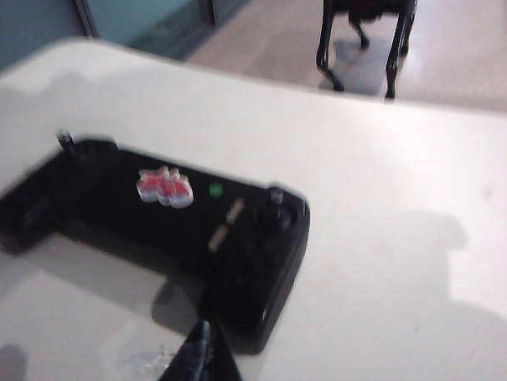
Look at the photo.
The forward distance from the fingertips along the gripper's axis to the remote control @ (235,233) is 13.3 cm.
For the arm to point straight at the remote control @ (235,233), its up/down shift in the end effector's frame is 8.0 cm down.
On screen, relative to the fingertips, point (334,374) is lower.
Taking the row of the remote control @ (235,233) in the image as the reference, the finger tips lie below it.
